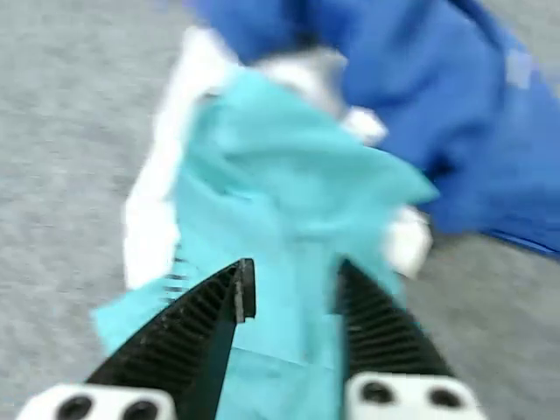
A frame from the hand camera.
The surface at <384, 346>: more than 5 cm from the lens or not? Yes
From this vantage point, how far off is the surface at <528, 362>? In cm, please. 21.7 cm.
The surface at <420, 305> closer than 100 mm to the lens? No
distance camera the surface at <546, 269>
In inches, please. Estimated at 8.4 in.
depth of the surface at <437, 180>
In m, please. Depth: 0.207 m.
